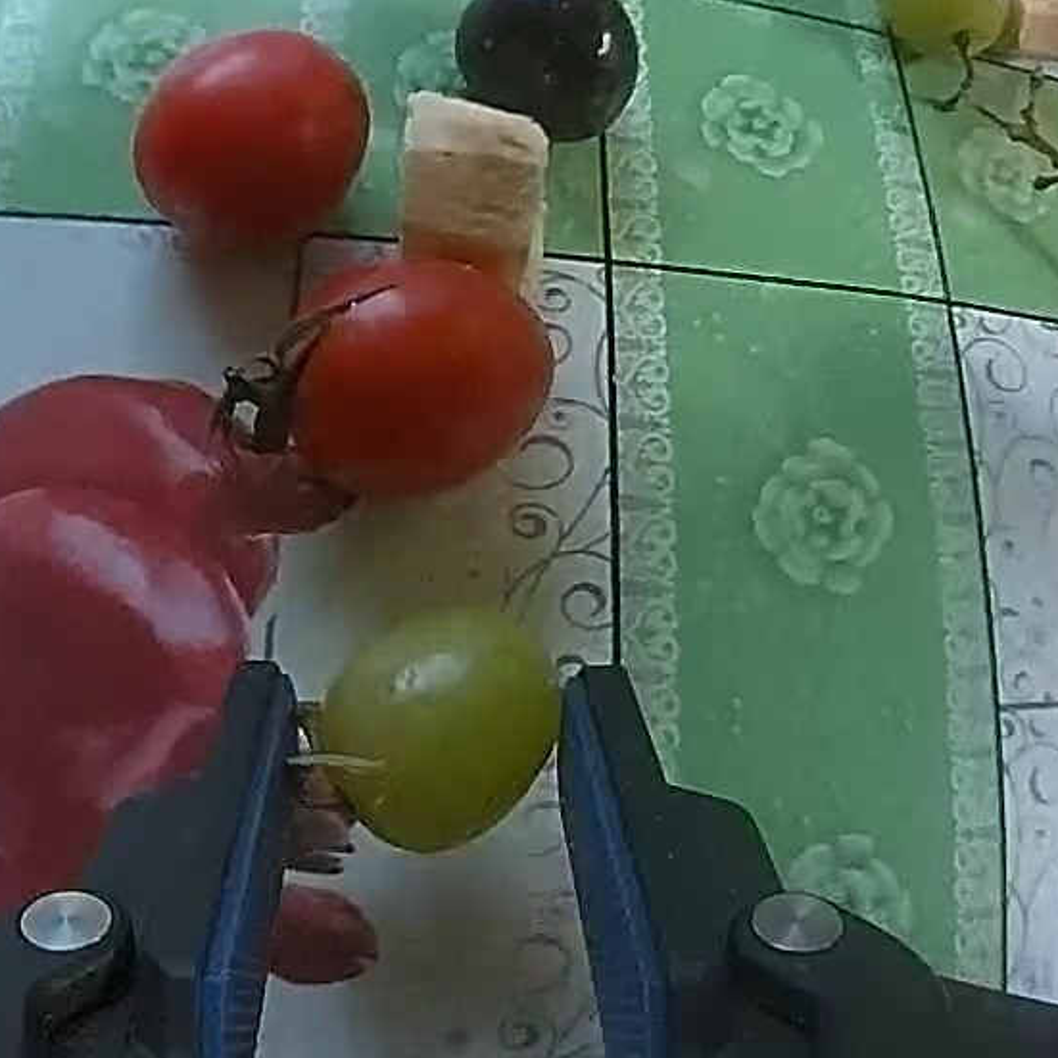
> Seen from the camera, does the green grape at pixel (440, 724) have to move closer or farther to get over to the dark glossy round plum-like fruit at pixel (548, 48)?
farther
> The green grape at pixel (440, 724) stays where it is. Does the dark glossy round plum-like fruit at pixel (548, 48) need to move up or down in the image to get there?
down
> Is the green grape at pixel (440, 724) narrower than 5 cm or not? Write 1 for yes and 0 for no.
1
